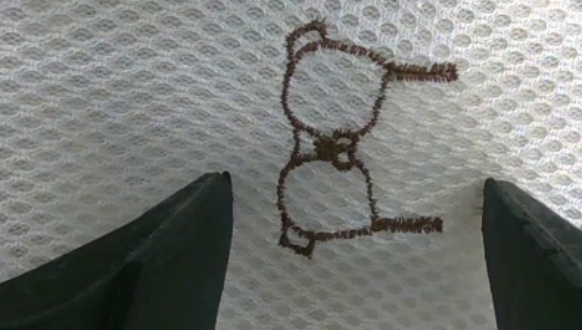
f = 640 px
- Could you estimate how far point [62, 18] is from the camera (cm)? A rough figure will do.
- 13 centimetres or so.
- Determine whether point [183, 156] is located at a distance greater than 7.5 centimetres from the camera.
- Yes.
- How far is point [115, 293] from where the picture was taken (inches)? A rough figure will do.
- It's roughly 3 inches from the lens.
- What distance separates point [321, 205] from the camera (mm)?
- Around 142 millimetres.
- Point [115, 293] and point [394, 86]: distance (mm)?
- It comes to 72 millimetres.
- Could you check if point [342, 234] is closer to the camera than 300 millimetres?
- Yes.
